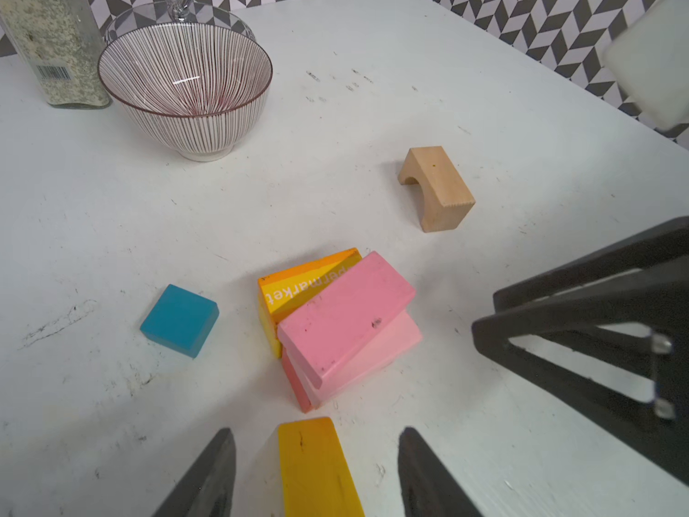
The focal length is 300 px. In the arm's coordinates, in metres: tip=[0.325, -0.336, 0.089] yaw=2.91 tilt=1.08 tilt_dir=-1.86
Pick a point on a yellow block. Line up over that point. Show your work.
Yellow block: at (313, 471)
Where the gripper would land: (300, 462)
Gap right in the image ≈ 0.006 m
Gap up in the image ≈ -0.004 m
Image right, in the arm's axes = (cos(yaw), sin(yaw)) = (cos(2.91), sin(2.91)) = (-0.973, 0.230)
Image up, in the arm's axes = (-sin(yaw), cos(yaw)) = (-0.230, -0.973)
Move = gap right * image right + gap up * image up = 0.006 * (-0.973, 0.230) + (-0.004) * (-0.230, -0.973) = (-0.005, 0.005) m
Target = tip + move = (0.325, -0.336) + (-0.005, 0.005) = (0.320, -0.331) m
Distance to move = sqrt((-0.005)^2 + 0.005^2) = 0.007 m
Already lined up (within 0.02 m)? 0.007 < 0.02, so yes
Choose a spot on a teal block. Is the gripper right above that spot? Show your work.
Teal block: at (180, 320)
Where the gripper would land: (300, 462)
Gap right in the image ≈ -0.066 m
Gap up in the image ≈ 0.063 m
Image right, in the arm's axes = (cos(yaw), sin(yaw)) = (cos(2.91), sin(2.91)) = (-0.973, 0.230)
Image up, in the arm's axes = (-sin(yaw), cos(yaw)) = (-0.230, -0.973)
Move = gap right * image right + gap up * image up = -0.066 * (-0.973, 0.230) + 0.063 * (-0.230, -0.973) = (0.050, -0.076) m
Target = tip + move = (0.325, -0.336) + (0.050, -0.076) = (0.375, -0.412) m
Distance to move = sqrt(0.050^2 + (-0.076)^2) = 0.091 m
Lined up (within 0.02 m)? 0.091 >= 0.02, so no
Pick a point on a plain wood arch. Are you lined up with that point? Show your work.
Plain wood arch: at (437, 189)
Where the gripper would land: (300, 462)
Gap right in the image ≈ 0.100 m
Gap up in the image ≈ 0.161 m
Image right, in the arm's axes = (cos(yaw), sin(yaw)) = (cos(2.91), sin(2.91)) = (-0.973, 0.230)
Image up, in the arm's axes = (-sin(yaw), cos(yaw)) = (-0.230, -0.973)
Move = gap right * image right + gap up * image up = 0.100 * (-0.973, 0.230) + 0.161 * (-0.230, -0.973) = (-0.134, -0.134) m
Target = tip + move = (0.325, -0.336) + (-0.134, -0.134) = (0.191, -0.470) m
Distance to move = sqrt((-0.134)^2 + (-0.134)^2) = 0.190 m
Lined up (within 0.02 m)? 0.190 >= 0.02, so no
